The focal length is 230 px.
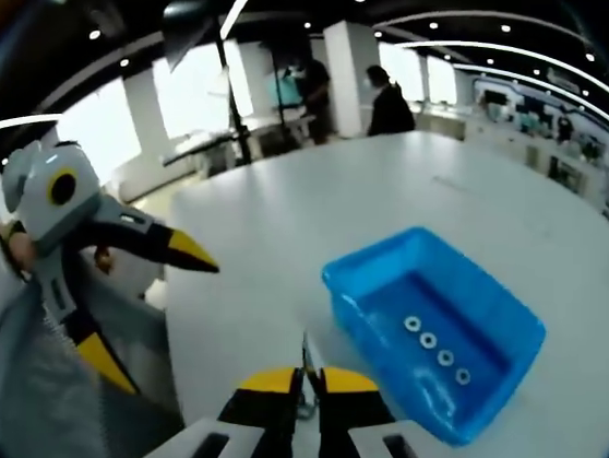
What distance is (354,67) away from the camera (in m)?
3.04

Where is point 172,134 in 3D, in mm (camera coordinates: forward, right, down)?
(3266, -2220, -1660)

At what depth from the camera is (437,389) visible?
0.12 meters

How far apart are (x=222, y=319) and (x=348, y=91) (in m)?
4.09

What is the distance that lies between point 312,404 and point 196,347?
0.13 m

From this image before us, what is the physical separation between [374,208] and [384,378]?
28.1 cm

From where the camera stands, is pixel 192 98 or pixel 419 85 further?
pixel 419 85

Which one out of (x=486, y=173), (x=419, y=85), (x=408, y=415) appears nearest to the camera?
(x=408, y=415)

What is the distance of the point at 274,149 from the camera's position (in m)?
2.49

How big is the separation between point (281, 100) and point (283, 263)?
5.700ft

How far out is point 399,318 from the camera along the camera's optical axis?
7.45 inches

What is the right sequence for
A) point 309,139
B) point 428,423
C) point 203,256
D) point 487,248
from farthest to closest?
point 309,139 → point 487,248 → point 203,256 → point 428,423

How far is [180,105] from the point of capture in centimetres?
309.7

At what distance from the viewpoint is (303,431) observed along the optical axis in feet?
0.39

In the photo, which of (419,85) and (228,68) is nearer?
(228,68)

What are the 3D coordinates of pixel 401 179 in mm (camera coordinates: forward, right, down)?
(470, 210, -111)

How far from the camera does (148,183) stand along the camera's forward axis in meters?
3.41

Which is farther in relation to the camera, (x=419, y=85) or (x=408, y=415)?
(x=419, y=85)

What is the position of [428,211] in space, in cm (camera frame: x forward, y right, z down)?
(34.6, 20.5, -3.3)

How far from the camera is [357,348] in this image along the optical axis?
0.568 ft

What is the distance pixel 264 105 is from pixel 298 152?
141.48 inches

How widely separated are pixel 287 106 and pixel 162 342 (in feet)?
6.36

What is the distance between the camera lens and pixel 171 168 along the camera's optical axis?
3502 mm
